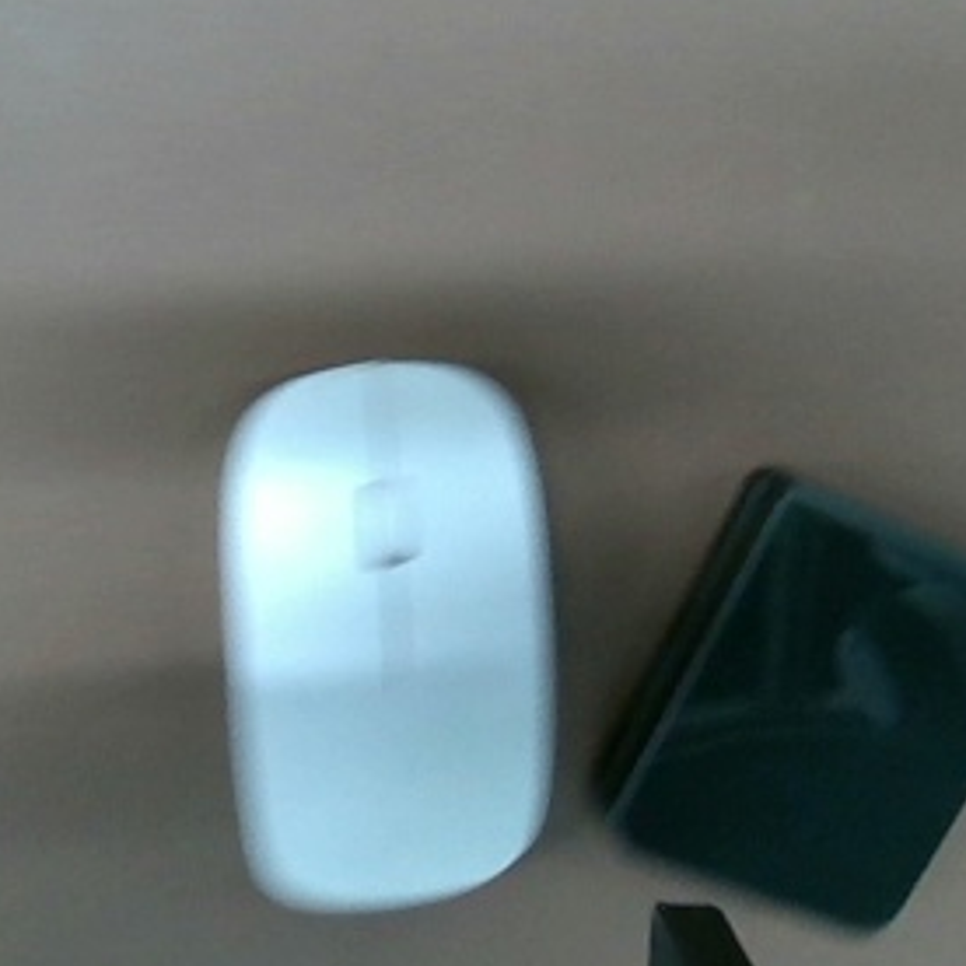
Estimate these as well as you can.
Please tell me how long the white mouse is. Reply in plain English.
Roughly 11.3cm.
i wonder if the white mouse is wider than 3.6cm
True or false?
true
